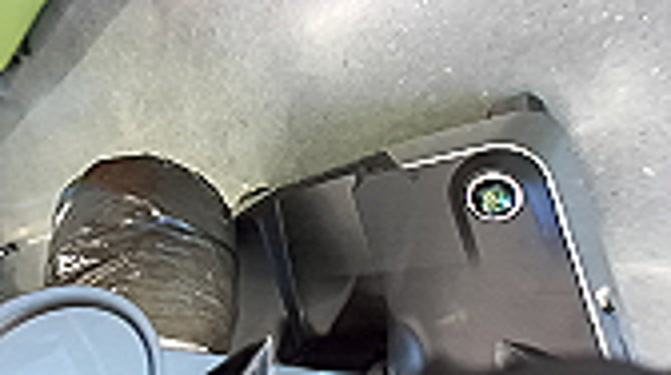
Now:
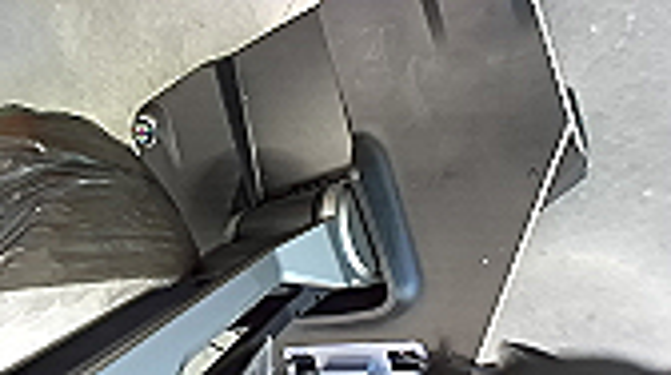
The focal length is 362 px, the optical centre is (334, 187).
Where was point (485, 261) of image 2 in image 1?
out of view
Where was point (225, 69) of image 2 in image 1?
[269, 215]
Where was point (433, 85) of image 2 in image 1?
[467, 294]
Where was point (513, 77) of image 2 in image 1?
[548, 308]
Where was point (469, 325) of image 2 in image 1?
out of view
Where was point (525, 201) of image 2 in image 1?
out of view
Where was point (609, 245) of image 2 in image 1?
out of view
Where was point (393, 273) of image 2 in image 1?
out of view
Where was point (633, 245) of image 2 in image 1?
out of view
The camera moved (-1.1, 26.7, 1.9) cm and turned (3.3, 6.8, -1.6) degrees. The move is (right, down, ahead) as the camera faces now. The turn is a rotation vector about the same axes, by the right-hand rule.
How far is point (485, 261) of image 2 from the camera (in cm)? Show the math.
In image 1: out of view, so can't triangulate
Depth by eye ≈ 39.8 cm
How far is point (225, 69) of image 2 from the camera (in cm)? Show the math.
In image 1: (269, 215)
Lens distortion: small
With the camera's turn undone = (269, 215) rotated by (-3.3, -6.8, 1.6) degrees = (222, 235)
Parallax in y = 235 - 69 = 166 px
Pixels from centre = 235 - 187 = 48 px
Depth = (focal length × move down - pixels from centre × move ahead) / parallax = (362 × 26.7 - 48 × 1.9) / 166 = (9665.4 - 91.2) / 166 = 9574.2 / 166 = 57.7 cm
